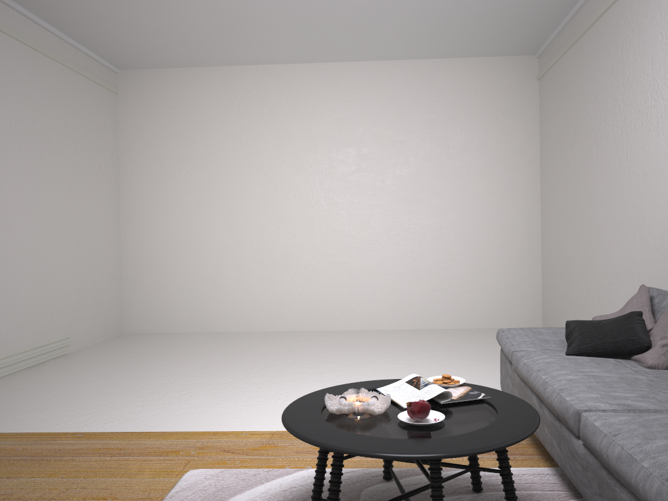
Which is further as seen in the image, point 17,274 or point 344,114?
point 344,114

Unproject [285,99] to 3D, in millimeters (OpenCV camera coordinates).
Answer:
(-862, -1821, 6940)

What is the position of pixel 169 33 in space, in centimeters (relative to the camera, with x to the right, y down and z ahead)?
(-189, -220, 585)

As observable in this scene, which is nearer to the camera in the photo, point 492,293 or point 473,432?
point 473,432

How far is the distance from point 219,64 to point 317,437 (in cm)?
595

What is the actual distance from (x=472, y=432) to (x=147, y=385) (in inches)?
129

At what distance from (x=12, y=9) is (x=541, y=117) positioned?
17.9 feet

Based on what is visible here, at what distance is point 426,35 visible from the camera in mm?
6060

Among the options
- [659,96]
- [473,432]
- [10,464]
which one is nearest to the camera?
[473,432]

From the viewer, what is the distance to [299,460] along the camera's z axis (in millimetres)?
2835

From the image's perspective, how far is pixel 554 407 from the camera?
240cm

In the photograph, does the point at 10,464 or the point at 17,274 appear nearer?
the point at 10,464

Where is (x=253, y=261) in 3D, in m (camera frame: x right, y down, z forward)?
(-1.26, 0.12, 7.00)

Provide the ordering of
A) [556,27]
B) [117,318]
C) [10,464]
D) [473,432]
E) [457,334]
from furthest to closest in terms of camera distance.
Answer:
[117,318]
[457,334]
[556,27]
[10,464]
[473,432]

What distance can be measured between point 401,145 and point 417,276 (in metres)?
1.58

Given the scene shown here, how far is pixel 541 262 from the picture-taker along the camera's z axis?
22.5 feet

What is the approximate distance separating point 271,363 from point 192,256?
241 centimetres

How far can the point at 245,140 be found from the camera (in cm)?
697

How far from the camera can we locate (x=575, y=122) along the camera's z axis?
5.56 metres

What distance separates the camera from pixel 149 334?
6981 millimetres

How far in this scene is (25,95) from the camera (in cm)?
522

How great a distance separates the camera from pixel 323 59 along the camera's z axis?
22.3 feet

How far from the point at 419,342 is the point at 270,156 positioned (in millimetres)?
2849
